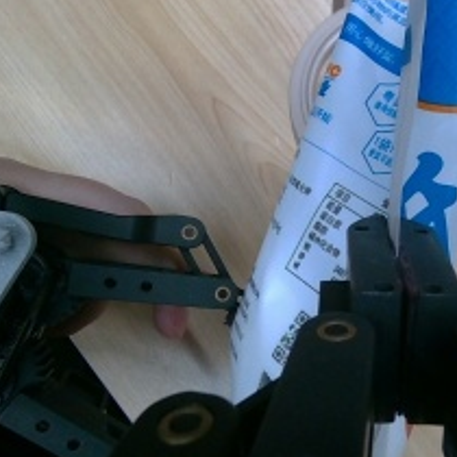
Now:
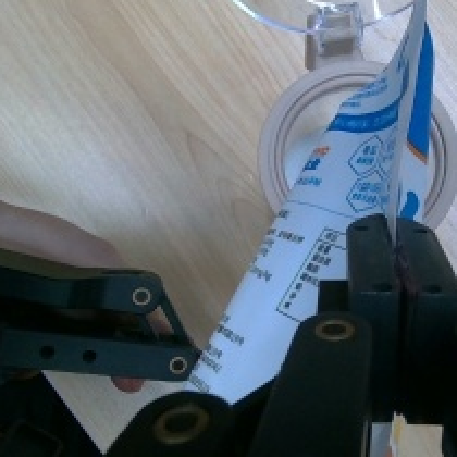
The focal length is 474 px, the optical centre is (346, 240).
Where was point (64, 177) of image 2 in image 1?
[91, 144]
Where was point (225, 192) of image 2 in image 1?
[251, 156]
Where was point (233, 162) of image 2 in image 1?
[260, 125]
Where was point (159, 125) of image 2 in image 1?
[185, 90]
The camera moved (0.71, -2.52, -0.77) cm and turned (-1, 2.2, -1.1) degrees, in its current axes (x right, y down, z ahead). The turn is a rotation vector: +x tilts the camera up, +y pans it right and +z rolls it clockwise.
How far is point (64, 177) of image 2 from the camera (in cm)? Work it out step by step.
Match in image 1: (91, 144)
Lens distortion: small
With the camera's turn undone = (91, 144) rotated by (1, -2.2, 1.1) degrees = (68, 128)
Parallax in y = 128 - 177 = -49 px
Pixels from centre = 128 - 240 = -112 px
Depth = (focal length * move down - pixels from centre * move ahead) / parallax = (474 * (-2.52) - (-112) * (-0.77)) / (-49) = (-1194.48 - 86.24) / (-49) = -1280.72 / (-49) = 26.1 cm
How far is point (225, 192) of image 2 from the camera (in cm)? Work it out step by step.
Match in image 1: (251, 156)
Lens distortion: small
With the camera's turn undone = (251, 156) rotated by (1, -2.2, 1.1) degrees = (233, 145)
Parallax in y = 145 - 192 = -47 px
Pixels from centre = 145 - 240 = -95 px
Depth = (focal length * move down - pixels from centre * move ahead) / parallax = (474 * (-2.52) - (-95) * (-0.77)) / (-47) = (-1194.48 - 73.15) / (-47) = -1267.63 / (-47) = 27.0 cm
